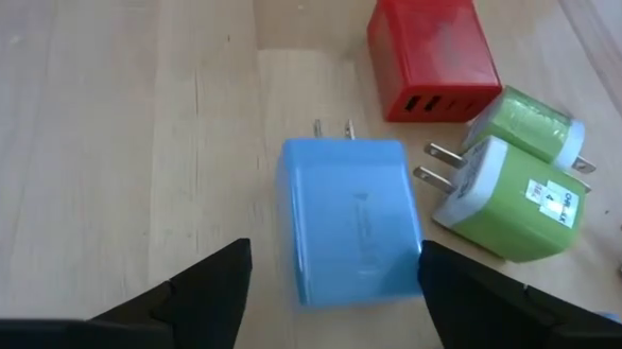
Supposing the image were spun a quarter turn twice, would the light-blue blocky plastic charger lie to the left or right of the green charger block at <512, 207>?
right
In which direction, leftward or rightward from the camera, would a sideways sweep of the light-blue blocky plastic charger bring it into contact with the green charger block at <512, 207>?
rightward
